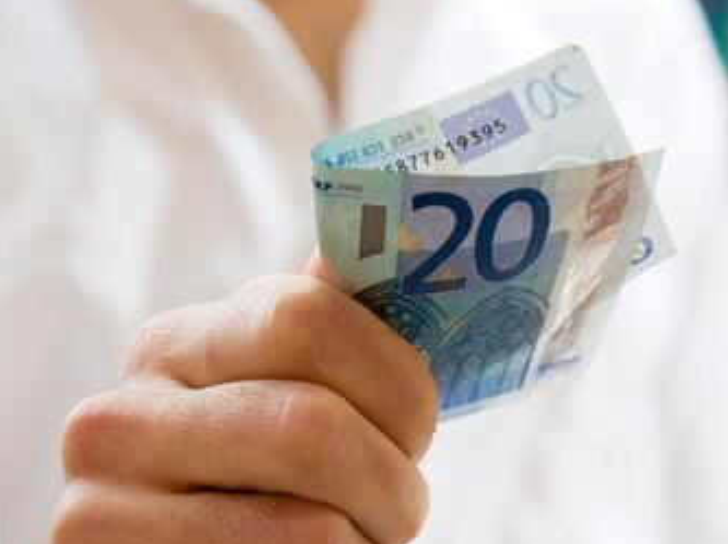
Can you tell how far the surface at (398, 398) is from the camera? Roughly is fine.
59 cm
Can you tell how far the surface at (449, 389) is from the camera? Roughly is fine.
60 cm
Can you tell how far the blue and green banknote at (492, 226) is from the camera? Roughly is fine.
55 cm
